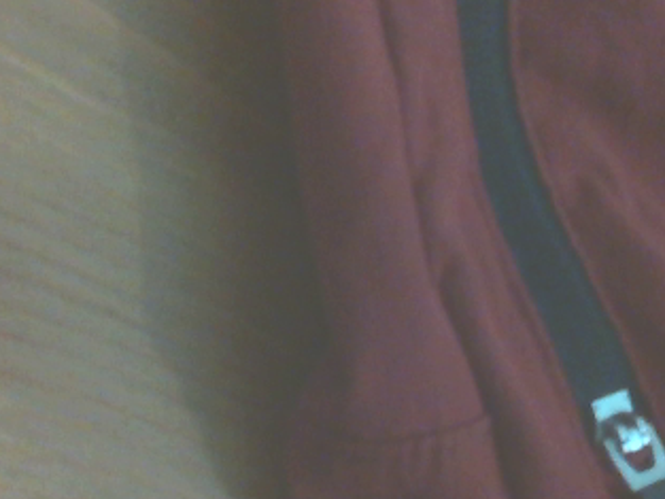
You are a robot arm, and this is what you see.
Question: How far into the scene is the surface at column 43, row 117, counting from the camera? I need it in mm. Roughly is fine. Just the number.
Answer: 142

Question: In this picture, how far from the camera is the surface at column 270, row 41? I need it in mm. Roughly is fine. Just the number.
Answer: 158

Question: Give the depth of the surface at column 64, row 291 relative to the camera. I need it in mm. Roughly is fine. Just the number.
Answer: 140

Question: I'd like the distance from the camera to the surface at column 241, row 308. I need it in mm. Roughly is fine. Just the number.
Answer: 150

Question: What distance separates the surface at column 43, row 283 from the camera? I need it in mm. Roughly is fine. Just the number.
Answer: 139

